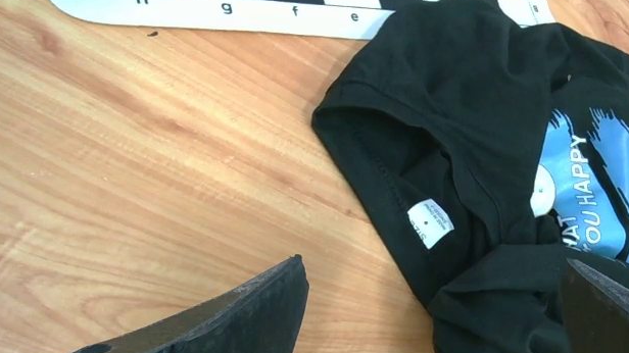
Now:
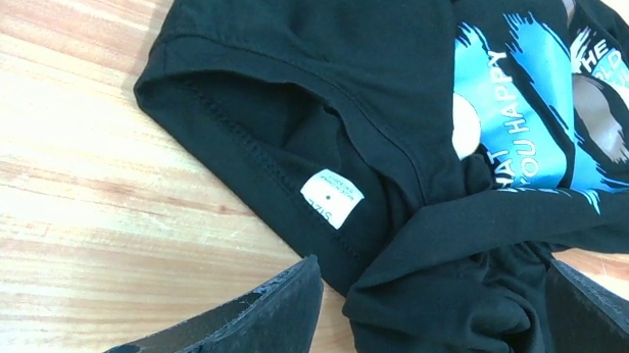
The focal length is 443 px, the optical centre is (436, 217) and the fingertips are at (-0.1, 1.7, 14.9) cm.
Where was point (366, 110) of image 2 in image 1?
[469, 161]
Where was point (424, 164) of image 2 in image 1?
[506, 213]
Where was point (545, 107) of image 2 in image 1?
[614, 188]
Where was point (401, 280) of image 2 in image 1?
[479, 293]
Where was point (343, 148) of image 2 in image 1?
[447, 186]
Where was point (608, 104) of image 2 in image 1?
out of view
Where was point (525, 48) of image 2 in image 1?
[603, 138]
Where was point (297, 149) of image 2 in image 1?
[412, 179]
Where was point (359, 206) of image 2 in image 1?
[449, 235]
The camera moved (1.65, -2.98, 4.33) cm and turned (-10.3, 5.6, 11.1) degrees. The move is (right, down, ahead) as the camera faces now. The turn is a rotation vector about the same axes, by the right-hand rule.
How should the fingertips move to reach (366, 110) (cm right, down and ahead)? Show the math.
Same point in image 1: (469, 161)
Lens distortion: small
Without the rotation = (469, 161) rotated by (10.3, -5.6, -11.1) degrees = (406, 77)
Parallax in x = 406 - 366 = 40 px
Pixels from centre = 406 - 436 = -30 px
Depth = (focal length × move right - pixels from centre × move ahead) / parallax = (443 × 1.65 - (-30) × 4.33) / 40 = (730.95 - (-129.9)) / 40 = 860.85 / 40 = 21.5 cm
Right of the camera = (x - centre x) × depth / focal length = (366 - 436) × 21.5 / 443 = -3.4 cm
Down from the camera = (y - centre y) × depth / focal length = (110 - 217) × 21.5 / 443 = -5.2 cm
From the fingertips = (right, down, depth) - fingertips = (-3.4, -5.2, 21.5) - (-0.1, 1.7, 14.9) = (-3.3, -6.9, 6.6) cm
Would the fingertips close on that exact spot? no
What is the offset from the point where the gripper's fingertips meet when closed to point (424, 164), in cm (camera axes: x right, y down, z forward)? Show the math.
Same point in image 1: (506, 213)
Lens distortion: small
Without the rotation = (506, 213) rotated by (10.3, -5.6, -11.1) degrees = (453, 124)
Parallax in y = 124 - 164 = -40 px
Pixels from centre = 124 - 217 = -93 px
Depth = (focal length × move down - pixels from centre × move ahead) / parallax = (443 × (-2.98) - (-93) × 4.33) / (-40) = (-1320.14 - (-402.69)) / (-40) = -917.45 / (-40) = 22.9 cm
Right of the camera = (x - centre x) × depth / focal length = (424 - 436) × 22.9 / 443 = -0.6 cm
Down from the camera = (y - centre y) × depth / focal length = (164 - 217) × 22.9 / 443 = -2.7 cm
From the fingertips = (right, down, depth) - fingertips = (-0.6, -2.7, 22.9) - (-0.1, 1.7, 14.9) = (-0.5, -4.4, 8.0) cm
Would the fingertips close on that exact spot? no
